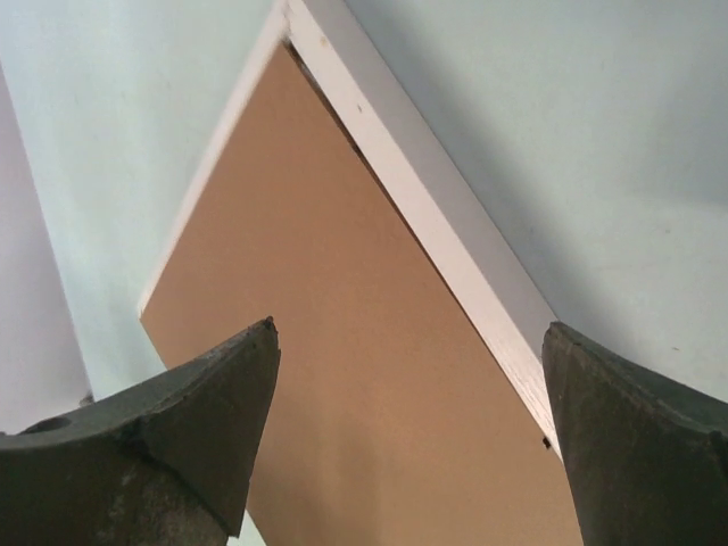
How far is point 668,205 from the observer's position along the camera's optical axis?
15.0 centimetres

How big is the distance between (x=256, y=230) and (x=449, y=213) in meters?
0.128

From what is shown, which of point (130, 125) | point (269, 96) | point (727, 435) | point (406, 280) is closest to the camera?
point (727, 435)

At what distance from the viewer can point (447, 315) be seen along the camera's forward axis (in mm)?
205

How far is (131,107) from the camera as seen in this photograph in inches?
15.86

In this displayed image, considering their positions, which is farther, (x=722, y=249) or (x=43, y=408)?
(x=43, y=408)

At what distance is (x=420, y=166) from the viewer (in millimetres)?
201

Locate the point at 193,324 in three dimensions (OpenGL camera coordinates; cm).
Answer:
(-12.5, -3.8, -37.8)

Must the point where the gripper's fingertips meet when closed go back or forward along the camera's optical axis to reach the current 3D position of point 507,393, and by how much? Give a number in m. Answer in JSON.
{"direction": "forward", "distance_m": 0.045}

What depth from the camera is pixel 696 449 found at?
65 mm

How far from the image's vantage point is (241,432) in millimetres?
121

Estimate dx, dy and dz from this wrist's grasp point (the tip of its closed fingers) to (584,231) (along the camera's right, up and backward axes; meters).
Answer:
(0.067, 0.032, -0.024)

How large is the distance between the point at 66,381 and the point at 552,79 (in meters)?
0.900

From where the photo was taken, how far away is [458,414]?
217 mm

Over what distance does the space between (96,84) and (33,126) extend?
21.3 cm

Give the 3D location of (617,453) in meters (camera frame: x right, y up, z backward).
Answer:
(0.050, -0.036, -0.091)

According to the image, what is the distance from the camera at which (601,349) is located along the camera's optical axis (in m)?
0.111

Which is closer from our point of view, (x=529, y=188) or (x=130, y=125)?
(x=529, y=188)

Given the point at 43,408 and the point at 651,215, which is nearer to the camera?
the point at 651,215

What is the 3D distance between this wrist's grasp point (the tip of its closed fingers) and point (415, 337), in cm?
7.4

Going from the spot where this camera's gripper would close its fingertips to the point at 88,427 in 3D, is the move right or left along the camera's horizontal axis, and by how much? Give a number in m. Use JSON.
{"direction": "left", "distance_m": 0.055}

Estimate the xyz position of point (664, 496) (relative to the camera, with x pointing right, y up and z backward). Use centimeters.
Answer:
(4.8, -3.6, -7.4)

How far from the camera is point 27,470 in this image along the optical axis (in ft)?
0.186

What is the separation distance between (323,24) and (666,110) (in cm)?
14.2

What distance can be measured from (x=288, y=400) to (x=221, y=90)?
19.7 cm

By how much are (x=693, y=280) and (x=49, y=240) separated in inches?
32.43

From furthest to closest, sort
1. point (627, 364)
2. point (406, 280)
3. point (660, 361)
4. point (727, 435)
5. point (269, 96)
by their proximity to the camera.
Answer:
point (269, 96) > point (406, 280) > point (660, 361) > point (627, 364) > point (727, 435)
